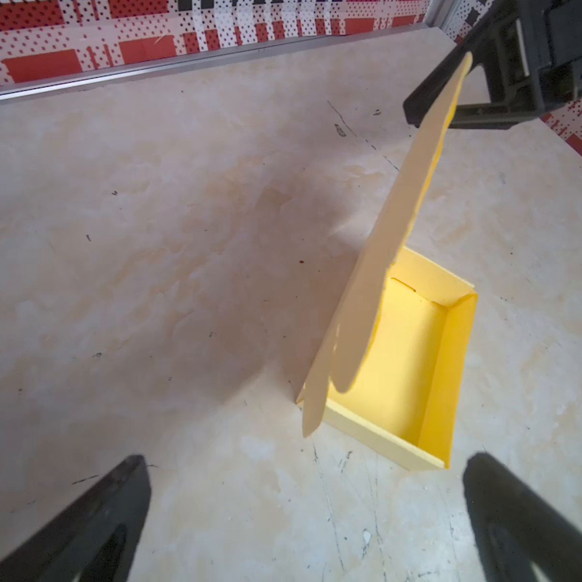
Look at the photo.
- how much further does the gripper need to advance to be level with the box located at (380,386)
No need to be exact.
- Looks like 15 cm.
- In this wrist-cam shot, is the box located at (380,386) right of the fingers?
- Yes
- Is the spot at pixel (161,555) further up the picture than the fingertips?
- No.
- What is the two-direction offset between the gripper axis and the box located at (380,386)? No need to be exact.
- It's 6 cm to the right and 10 cm down in the gripper's frame.
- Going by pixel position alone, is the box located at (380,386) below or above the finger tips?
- The box located at (380,386) appears above the finger tips in the picture.
